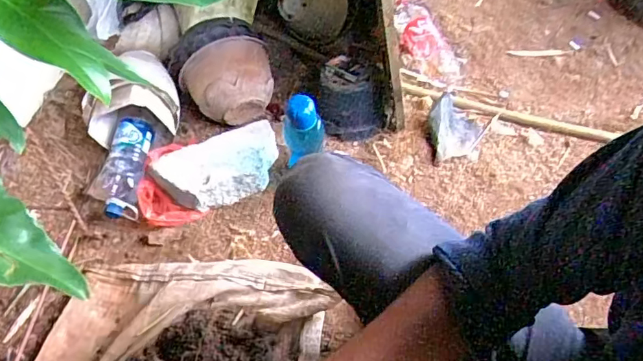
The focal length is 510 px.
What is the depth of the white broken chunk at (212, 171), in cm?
106.1
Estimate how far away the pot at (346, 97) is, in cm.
111.5
